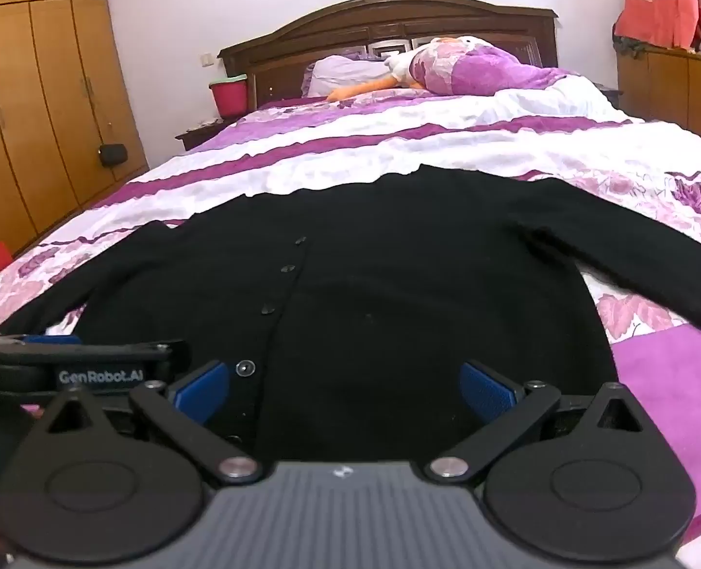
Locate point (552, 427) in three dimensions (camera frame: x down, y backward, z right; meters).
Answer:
(0.037, -0.077, 0.051)

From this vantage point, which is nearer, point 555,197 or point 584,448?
point 584,448

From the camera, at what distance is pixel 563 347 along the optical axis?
184 mm

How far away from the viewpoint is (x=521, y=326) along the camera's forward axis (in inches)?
8.13

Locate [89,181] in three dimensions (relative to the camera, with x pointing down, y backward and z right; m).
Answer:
(-0.681, -1.875, -1.731)

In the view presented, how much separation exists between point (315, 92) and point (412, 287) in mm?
1901

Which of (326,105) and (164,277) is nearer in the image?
(164,277)

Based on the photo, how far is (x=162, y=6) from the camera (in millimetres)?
1722

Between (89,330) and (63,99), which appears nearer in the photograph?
(89,330)

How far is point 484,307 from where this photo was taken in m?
0.226

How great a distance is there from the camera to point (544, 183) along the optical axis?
13.52 inches

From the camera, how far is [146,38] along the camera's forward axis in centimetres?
187.2

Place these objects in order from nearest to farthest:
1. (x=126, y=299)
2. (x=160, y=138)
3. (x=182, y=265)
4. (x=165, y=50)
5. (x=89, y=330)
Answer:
(x=89, y=330), (x=126, y=299), (x=182, y=265), (x=165, y=50), (x=160, y=138)

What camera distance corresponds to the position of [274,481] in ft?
0.174

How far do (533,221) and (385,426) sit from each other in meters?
0.218

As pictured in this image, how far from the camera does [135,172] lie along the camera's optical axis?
2.309 m

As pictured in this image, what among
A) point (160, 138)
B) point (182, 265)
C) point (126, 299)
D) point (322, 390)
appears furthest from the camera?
point (160, 138)

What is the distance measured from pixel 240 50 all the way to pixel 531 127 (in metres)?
2.074

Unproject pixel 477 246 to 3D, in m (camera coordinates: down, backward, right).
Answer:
(-0.031, -0.283, 0.104)

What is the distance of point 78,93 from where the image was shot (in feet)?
5.396

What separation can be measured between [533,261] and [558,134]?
0.411 metres

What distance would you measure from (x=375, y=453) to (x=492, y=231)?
21.6 cm

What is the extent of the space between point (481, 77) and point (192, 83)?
203.8 centimetres
